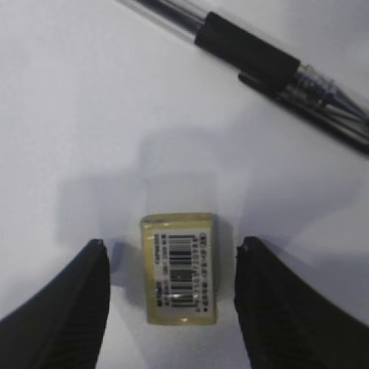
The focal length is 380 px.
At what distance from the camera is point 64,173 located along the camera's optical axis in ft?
0.411

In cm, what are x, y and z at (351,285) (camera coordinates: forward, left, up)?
(12.5, -5.3, -3.2)

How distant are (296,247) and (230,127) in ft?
0.145

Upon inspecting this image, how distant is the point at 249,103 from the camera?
118 mm

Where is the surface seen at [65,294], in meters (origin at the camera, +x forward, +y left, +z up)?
(0.084, 0.026, -0.024)

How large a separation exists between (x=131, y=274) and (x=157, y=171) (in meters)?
0.036

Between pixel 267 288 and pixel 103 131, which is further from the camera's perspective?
pixel 103 131

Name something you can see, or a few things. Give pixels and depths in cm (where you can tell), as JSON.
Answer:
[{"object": "small yellow barcoded eraser", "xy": [180, 279], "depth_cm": 11.6}, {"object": "black-capped clear pen", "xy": [287, 73]}]

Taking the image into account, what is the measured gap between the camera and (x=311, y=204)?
0.122m

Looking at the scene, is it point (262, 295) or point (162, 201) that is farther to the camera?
point (162, 201)

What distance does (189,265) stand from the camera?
4.52 inches

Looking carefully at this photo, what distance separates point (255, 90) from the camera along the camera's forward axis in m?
0.117

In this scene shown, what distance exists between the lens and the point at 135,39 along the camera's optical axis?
11.7cm

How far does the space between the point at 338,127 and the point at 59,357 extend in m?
0.093

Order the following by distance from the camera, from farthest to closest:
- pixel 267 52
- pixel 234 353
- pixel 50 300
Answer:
pixel 234 353
pixel 267 52
pixel 50 300

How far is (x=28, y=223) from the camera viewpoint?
129mm

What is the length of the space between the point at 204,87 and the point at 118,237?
57 mm

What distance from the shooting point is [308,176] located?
0.395 ft
